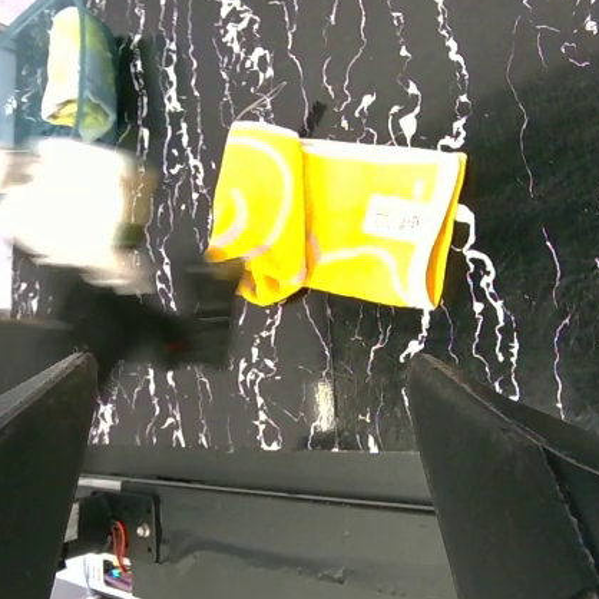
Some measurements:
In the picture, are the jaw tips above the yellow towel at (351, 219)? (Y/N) N.
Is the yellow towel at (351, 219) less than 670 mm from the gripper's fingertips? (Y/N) Y.
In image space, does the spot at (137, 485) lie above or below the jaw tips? Below.
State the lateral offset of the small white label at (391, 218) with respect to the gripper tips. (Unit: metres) Right: 0.107 m.
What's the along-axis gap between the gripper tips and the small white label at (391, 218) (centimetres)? Approx. 24.2 cm.
